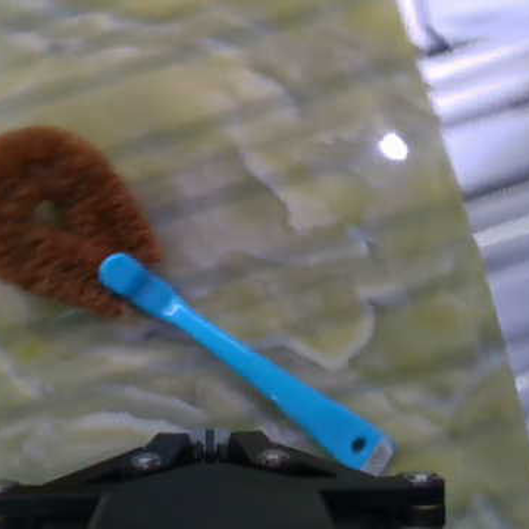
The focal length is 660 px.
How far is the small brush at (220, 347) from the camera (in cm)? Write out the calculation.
Real size ≈ 18.3 cm
Edge pixels: (103, 263), (385, 465)
Size in the image = √((385 − 103)² + (465 − 263)²) = 347 px
Depth = focal length × real size ÷ size in the image = 660 × 18.3 ÷ 347 = 34.8 cm
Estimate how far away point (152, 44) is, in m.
0.36
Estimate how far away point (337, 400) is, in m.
0.36
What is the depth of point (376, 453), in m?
0.35
